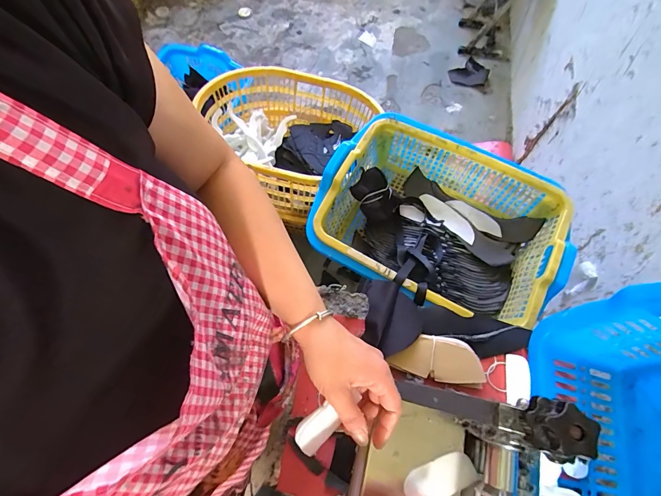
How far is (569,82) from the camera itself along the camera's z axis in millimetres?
1211

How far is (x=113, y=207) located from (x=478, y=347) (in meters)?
0.573

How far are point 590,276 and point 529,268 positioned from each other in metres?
0.273

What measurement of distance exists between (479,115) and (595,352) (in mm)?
1373

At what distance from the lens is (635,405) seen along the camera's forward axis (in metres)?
0.546

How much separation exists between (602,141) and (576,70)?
14.32 inches

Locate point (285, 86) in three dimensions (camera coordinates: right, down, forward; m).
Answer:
(-0.158, -0.571, 1.193)

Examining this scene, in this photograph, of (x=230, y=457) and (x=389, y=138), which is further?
(x=389, y=138)

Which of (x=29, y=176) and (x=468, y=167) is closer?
(x=29, y=176)

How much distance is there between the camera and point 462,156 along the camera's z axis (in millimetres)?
796

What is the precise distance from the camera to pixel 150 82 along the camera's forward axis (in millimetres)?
239

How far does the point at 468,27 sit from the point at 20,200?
2156 mm

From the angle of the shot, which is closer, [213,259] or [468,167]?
[213,259]

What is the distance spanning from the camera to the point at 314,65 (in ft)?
5.642

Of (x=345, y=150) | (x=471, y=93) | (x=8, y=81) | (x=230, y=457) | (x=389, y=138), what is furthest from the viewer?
(x=471, y=93)

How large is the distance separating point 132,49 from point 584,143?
4.048ft

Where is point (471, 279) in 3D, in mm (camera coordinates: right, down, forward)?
(318, 71, 762)

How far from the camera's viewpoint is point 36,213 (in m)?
0.162

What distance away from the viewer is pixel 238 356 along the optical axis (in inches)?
10.20

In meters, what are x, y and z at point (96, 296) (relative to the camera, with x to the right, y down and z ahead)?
(-0.129, 0.027, 0.186)

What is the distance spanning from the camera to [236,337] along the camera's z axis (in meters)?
0.257

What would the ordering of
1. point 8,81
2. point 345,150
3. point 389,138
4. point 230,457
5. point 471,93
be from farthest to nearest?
point 471,93 > point 389,138 > point 345,150 > point 230,457 > point 8,81

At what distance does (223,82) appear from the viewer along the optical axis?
1.168 m
